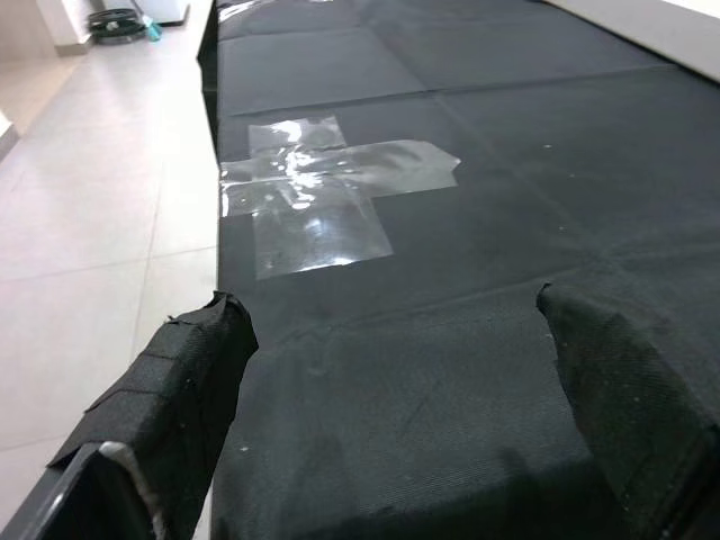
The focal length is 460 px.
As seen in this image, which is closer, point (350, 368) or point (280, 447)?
point (280, 447)

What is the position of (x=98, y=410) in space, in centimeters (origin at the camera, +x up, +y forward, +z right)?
(-1.9, 6.5, -3.7)

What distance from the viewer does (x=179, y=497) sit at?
0.071 metres

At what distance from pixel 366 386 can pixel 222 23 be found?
0.518 metres

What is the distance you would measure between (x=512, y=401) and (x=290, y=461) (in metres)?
0.072

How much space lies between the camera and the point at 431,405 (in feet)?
0.491

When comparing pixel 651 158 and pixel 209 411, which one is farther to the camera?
pixel 651 158

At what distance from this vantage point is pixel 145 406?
0.064 meters

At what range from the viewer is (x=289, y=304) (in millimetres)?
185

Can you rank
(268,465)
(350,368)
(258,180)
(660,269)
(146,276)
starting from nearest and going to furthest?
1. (268,465)
2. (350,368)
3. (660,269)
4. (258,180)
5. (146,276)

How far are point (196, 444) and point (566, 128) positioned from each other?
0.976 ft

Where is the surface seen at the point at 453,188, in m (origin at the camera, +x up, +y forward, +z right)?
(0.045, 0.246, 0.048)

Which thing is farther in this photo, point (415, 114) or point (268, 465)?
point (415, 114)

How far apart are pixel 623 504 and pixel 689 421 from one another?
0.068ft

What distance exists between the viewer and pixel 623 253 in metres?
0.201

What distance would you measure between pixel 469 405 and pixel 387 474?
0.035 metres

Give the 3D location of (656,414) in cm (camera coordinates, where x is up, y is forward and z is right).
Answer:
(-2.1, 6.8, 4.3)

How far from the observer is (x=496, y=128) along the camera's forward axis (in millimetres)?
299

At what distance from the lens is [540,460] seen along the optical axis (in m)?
0.136

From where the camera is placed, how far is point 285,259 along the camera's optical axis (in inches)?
8.16

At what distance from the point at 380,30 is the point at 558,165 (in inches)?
11.86

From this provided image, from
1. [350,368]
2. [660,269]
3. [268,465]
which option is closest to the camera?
[268,465]

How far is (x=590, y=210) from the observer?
0.742 ft
